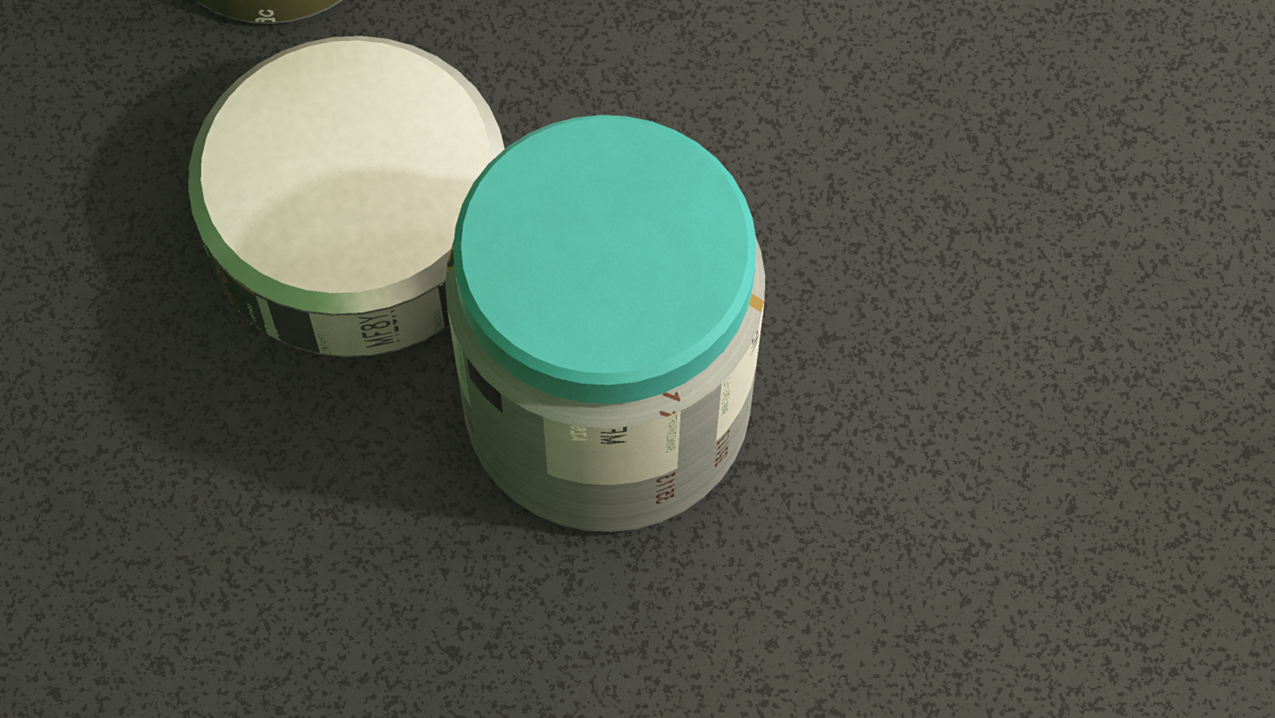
From the lens, the can at pixel [340, 191] is about 60.8 cm away.
The camera sees the jar at pixel [606, 321] at a depth of 52.6 cm.
The distance from the camera to pixel [791, 548] is 60.5 cm.
